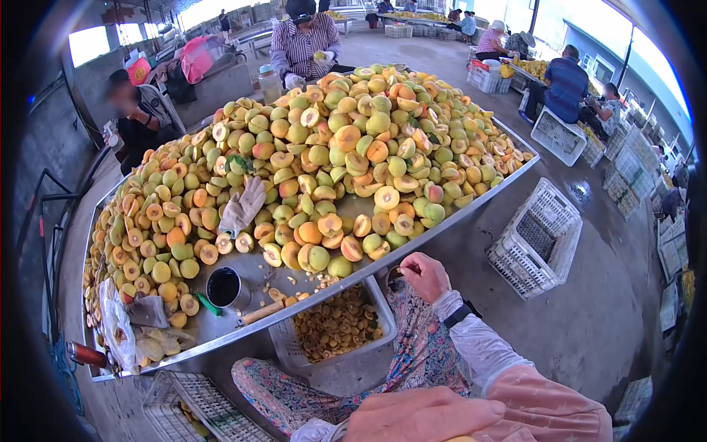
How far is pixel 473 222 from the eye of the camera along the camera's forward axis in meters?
1.033

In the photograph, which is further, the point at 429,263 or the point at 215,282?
the point at 215,282

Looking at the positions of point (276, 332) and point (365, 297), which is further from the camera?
point (365, 297)

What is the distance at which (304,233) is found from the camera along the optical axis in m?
0.557

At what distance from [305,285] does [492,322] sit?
0.825 meters

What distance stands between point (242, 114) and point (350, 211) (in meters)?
0.486

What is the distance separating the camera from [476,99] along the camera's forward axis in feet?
6.308

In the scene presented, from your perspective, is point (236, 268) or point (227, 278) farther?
point (236, 268)

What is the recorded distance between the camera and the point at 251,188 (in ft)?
1.902

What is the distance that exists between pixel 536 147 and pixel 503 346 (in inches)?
72.77

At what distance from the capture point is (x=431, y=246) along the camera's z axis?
3.247 feet

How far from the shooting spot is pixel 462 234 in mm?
1018

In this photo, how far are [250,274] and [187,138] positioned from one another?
63.8 cm

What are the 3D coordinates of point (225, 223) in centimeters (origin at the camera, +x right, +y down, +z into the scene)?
(-37.0, 1.4, 55.4)

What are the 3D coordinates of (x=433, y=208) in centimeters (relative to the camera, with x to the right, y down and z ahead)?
(18.9, -2.5, 55.6)

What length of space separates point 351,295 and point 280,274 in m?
0.349

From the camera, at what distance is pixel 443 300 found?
1.281ft

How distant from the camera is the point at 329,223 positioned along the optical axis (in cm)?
56.1

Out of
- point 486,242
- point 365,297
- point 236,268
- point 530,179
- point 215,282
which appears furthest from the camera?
point 530,179

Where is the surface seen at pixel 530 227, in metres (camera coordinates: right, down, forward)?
(0.973, 0.053, 1.012)

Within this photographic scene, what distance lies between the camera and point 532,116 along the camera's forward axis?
1.561 metres

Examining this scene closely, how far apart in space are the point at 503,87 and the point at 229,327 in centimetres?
299.5

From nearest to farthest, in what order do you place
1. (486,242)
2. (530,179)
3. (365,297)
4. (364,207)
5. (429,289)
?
(429,289) → (364,207) → (365,297) → (486,242) → (530,179)
